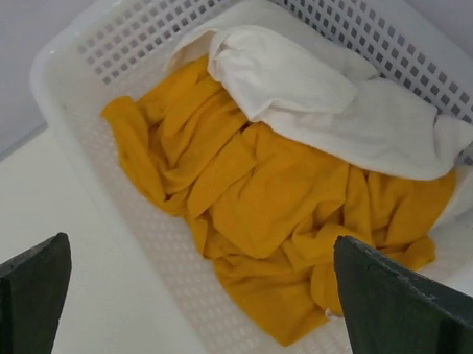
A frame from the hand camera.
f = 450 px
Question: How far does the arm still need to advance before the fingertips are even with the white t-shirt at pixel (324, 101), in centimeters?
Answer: 18cm

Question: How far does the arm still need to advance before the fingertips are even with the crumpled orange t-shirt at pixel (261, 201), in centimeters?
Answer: 13cm

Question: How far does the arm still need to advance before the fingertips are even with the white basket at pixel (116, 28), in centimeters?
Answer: 28cm

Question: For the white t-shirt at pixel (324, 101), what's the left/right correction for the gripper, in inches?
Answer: Right: 3in

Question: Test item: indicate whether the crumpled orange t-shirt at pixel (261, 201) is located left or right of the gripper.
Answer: Right

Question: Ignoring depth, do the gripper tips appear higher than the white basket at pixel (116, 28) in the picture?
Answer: No

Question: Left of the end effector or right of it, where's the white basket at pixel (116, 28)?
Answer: Left

